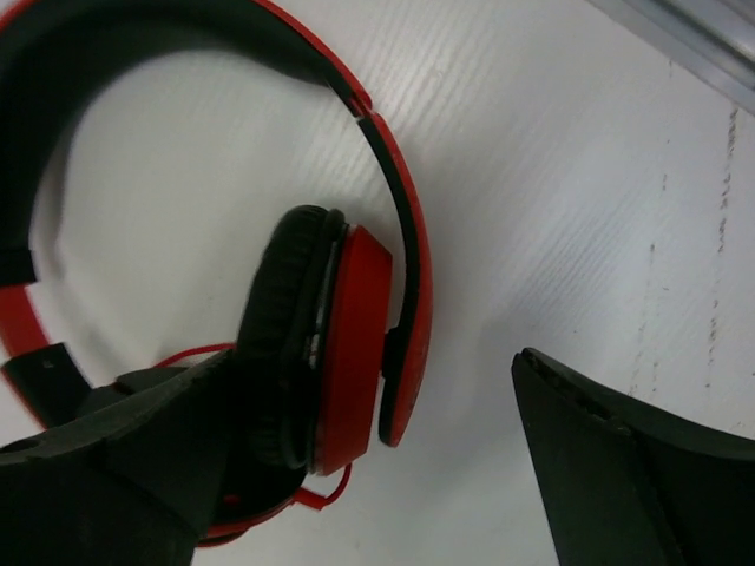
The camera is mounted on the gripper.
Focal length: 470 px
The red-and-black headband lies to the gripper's left.
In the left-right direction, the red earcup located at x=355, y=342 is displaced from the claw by 0.6 cm left.
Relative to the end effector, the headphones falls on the left.
